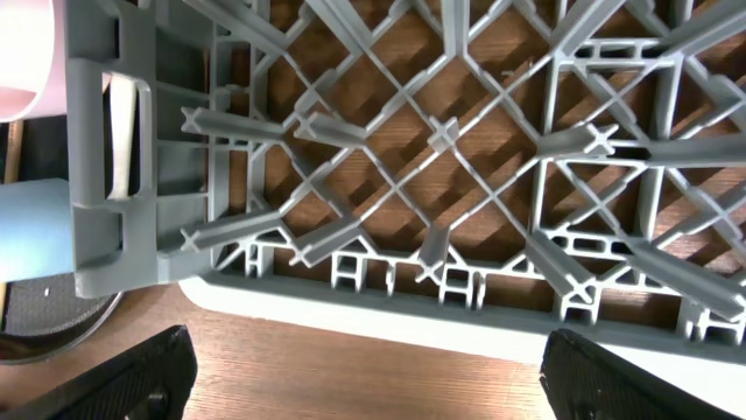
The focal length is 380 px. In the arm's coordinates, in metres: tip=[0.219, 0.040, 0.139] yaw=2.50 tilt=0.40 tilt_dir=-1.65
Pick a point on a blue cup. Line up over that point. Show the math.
Blue cup: at (35, 228)
Where the gripper would land: (423, 243)
Error right in the image: about -0.260 m
Error up in the image: about 0.005 m
Image right, in the arm's axes = (cos(yaw), sin(yaw)) = (cos(2.50), sin(2.50)) = (-0.801, 0.598)
Image up, in the arm's axes = (-sin(yaw), cos(yaw)) = (-0.598, -0.801)
Move = error right * image right + error up * image up = -0.260 * (-0.801, 0.598) + 0.005 * (-0.598, -0.801) = (0.205, -0.159) m
Goal = tip + move = (0.219, 0.040) + (0.205, -0.159) = (0.424, -0.119) m
Length of the move = sqrt(0.205^2 + (-0.159)^2) = 0.259 m
Lined up before the move (within 0.02 m)? 0.259 >= 0.02, so no
